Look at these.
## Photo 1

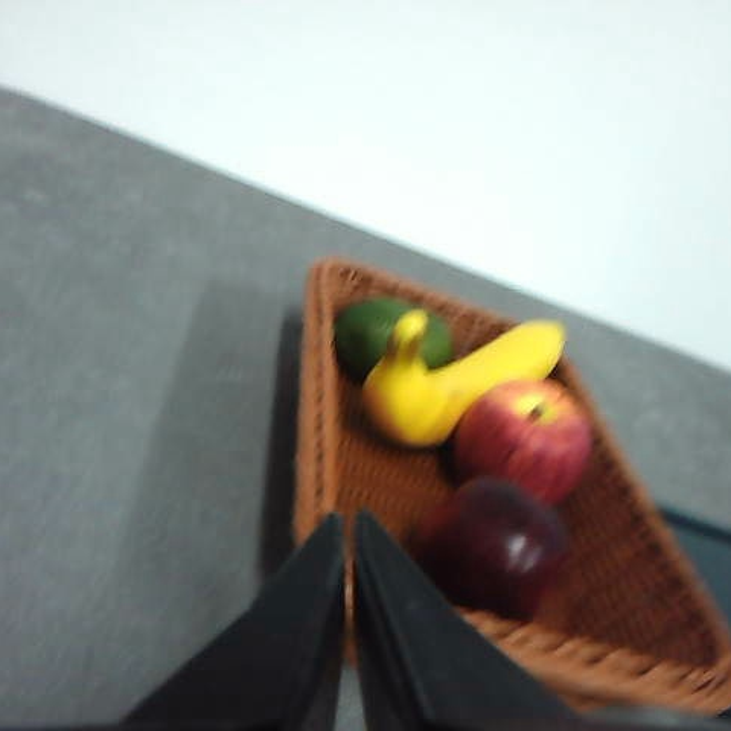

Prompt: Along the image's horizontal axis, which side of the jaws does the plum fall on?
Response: right

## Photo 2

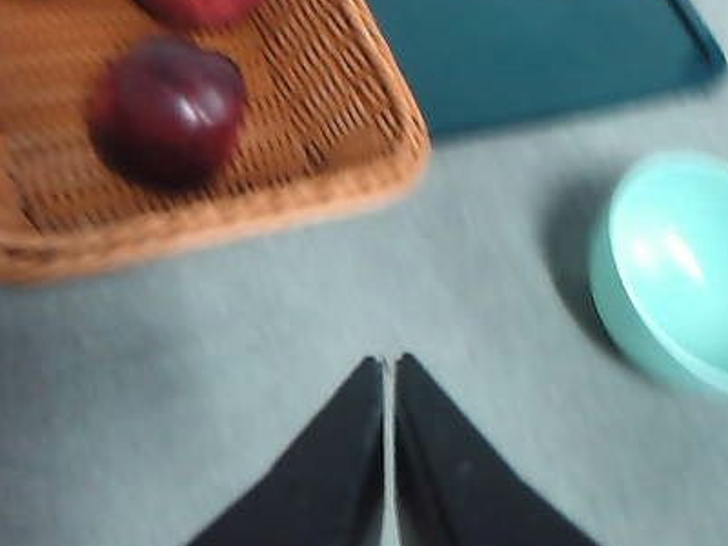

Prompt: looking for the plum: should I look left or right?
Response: left

